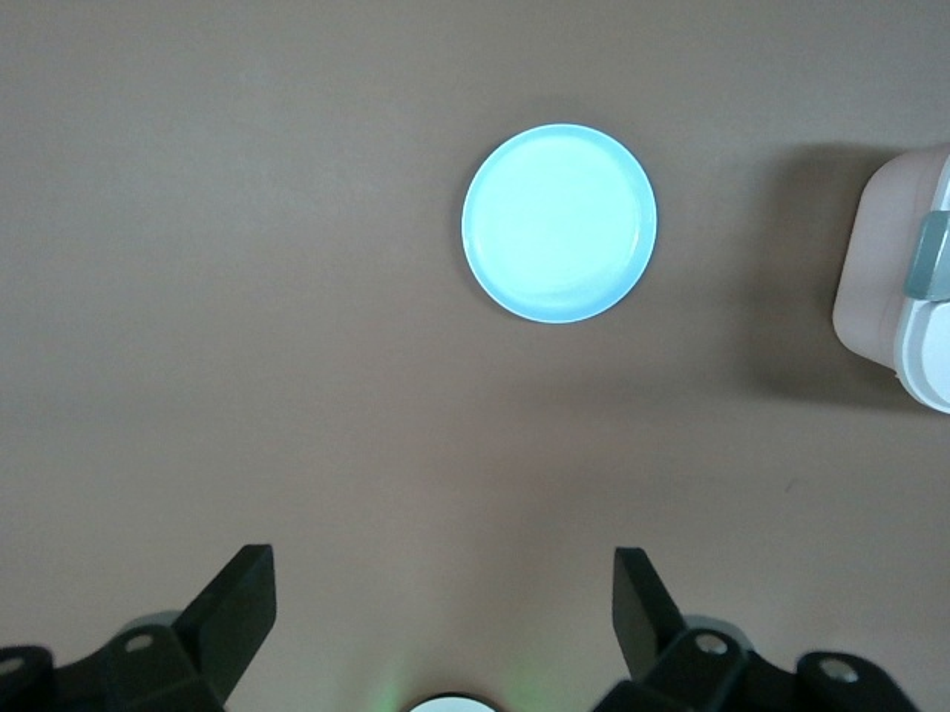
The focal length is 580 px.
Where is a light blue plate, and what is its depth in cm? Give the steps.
Location: (558, 214)
Edge pixels: (558, 125), (558, 322)
Size in the image = 322 − 125 = 197 px
Actual size ≈ 18.5 cm
Depth = focal length × actual size / size in the image = 580 × 18.5 / 197 = 54.5 cm
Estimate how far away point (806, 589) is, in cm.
65.8
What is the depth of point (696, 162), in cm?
55.3
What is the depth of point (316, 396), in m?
0.605
